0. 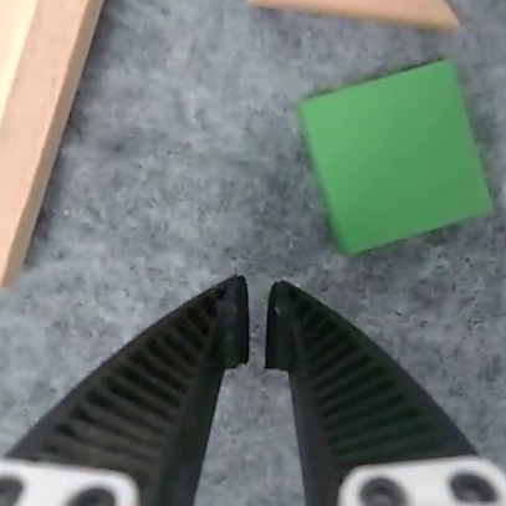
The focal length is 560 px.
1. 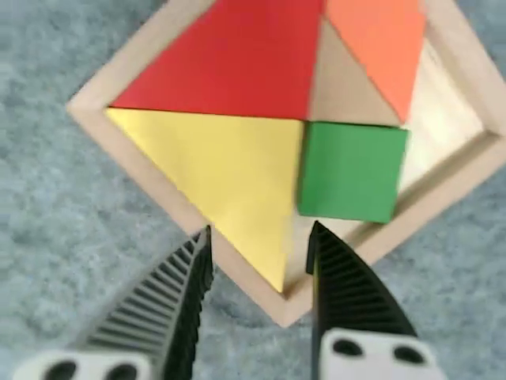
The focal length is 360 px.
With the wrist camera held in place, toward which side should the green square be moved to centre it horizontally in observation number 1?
left
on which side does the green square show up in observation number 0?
right
